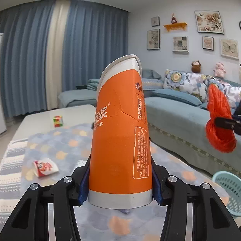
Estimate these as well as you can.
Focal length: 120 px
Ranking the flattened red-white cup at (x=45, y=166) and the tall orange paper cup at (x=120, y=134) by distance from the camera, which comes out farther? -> The flattened red-white cup
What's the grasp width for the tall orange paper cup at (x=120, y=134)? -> 47 mm
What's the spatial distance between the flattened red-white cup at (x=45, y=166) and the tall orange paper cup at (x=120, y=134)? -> 338 mm
